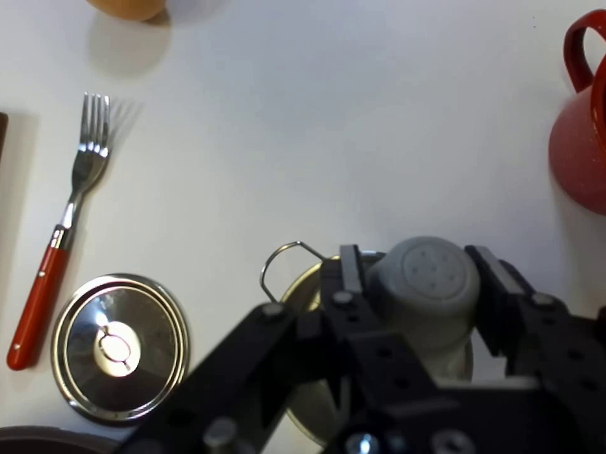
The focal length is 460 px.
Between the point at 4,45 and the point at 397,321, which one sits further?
the point at 4,45

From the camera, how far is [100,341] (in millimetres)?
309

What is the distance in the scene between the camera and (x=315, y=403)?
0.216 m

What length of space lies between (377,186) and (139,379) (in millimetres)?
196

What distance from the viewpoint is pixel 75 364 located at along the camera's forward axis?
0.310m

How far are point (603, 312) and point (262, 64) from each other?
25.6 centimetres

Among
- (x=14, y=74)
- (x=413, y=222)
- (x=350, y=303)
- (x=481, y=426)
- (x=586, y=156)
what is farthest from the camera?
(x=14, y=74)

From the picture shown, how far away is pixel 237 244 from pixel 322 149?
0.083 metres

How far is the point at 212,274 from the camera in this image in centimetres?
30.4

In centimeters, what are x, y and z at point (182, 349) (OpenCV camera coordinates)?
(-7.6, 7.8, 29.9)

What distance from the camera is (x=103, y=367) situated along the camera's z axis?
1.007 feet

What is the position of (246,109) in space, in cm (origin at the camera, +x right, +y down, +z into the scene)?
(-3.7, -7.8, 31.0)

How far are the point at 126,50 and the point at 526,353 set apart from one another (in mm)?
323

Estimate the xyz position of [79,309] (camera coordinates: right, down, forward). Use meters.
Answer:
(-0.148, 0.055, 0.314)

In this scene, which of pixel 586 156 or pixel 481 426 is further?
pixel 586 156

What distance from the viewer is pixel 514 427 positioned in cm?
8.5

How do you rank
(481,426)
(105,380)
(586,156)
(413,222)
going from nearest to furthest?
(481,426)
(586,156)
(413,222)
(105,380)

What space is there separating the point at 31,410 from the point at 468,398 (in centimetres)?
32.3

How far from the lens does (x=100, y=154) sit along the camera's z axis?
12.70 inches

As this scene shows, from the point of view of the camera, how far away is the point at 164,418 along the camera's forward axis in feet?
0.287

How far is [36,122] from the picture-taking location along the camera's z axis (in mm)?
338

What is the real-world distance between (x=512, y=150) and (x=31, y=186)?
1.058 ft

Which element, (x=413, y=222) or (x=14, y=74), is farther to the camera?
(x=14, y=74)
